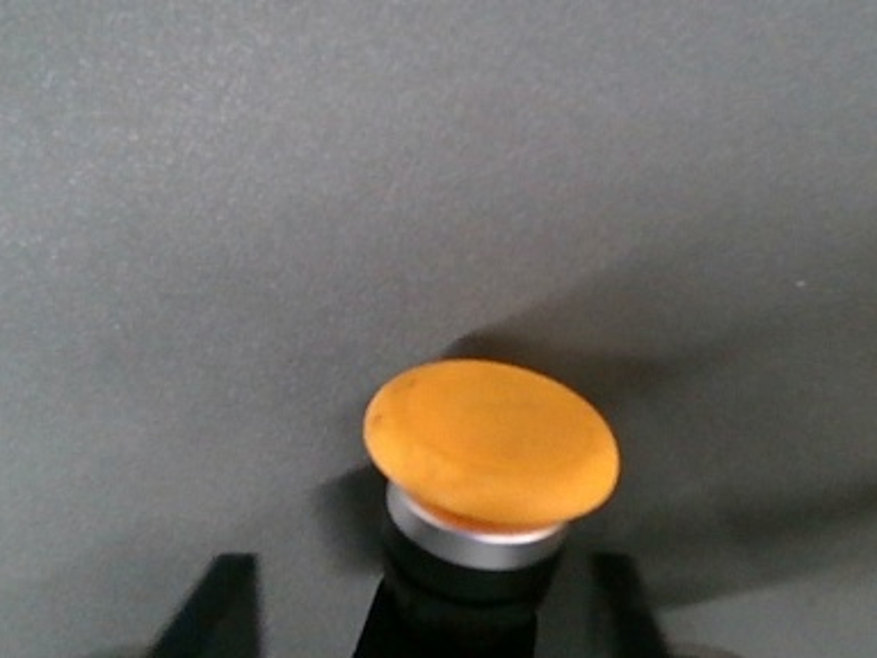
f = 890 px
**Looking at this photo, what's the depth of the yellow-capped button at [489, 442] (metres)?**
0.127

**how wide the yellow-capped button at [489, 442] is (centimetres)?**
3.7

